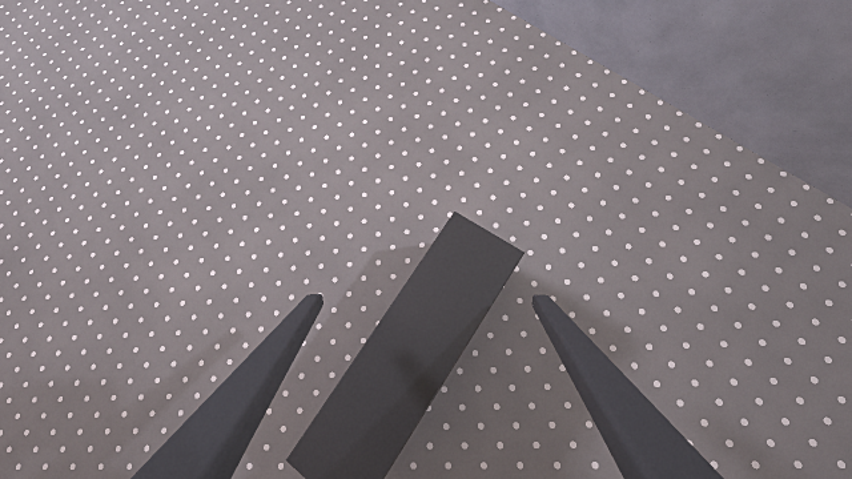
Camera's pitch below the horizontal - 74 degrees
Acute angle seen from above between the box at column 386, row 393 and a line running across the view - 56 degrees
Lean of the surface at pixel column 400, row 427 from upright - 90 degrees
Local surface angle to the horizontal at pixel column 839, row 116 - 90 degrees
